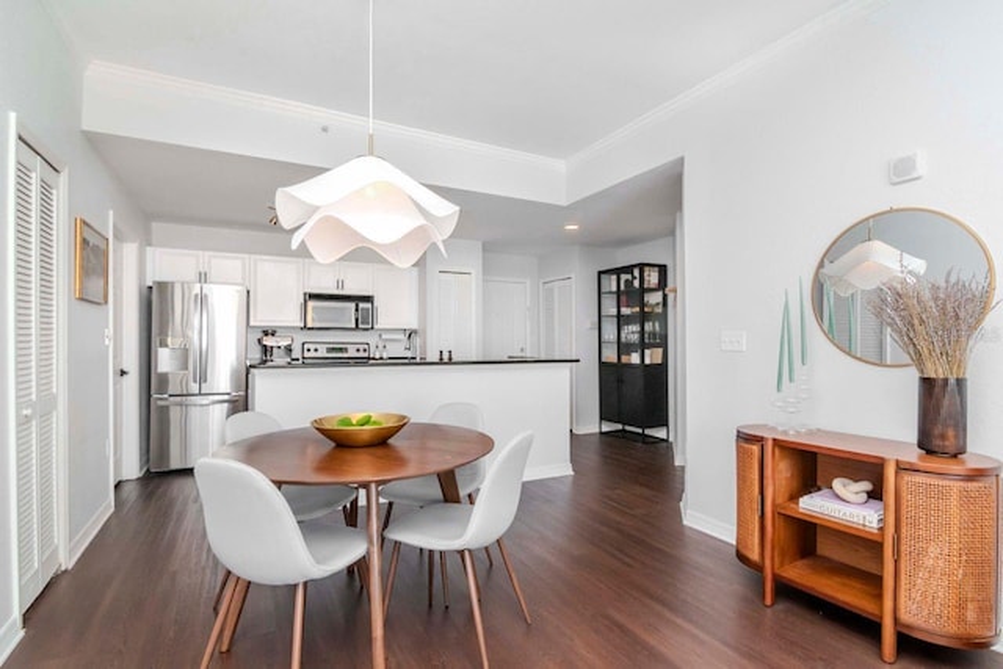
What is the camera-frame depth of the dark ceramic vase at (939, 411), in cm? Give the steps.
Opposite edges: (943, 377), (941, 455)
True span across the view ≈ 27.9 cm
Apparent span = √((943 − 941)² + (455 − 377)²) = 78 px
Focal length ≈ 530 px
Distance from the camera = focal length × true span / apparent span = 530 × 27.9 / 78 = 189.6 cm
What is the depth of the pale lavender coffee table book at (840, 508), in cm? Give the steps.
Opposite edges: (799, 498), (883, 517)
True span across the view ≈ 34.9 cm
Apparent span = √((883 − 799)² + (517 − 498)²) = 86 px
Distance from the camera = focal length × true span / apparent span = 530 × 34.9 / 86 = 215.1 cm
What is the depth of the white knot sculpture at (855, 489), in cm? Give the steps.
Opposite edges: (831, 484), (872, 490)
True span across the view ≈ 17.6 cm
Apparent span = √((872 − 831)² + (490 − 484)²) = 41 px
Distance from the camera = focal length × true span / apparent span = 530 × 17.6 / 41 = 227.5 cm
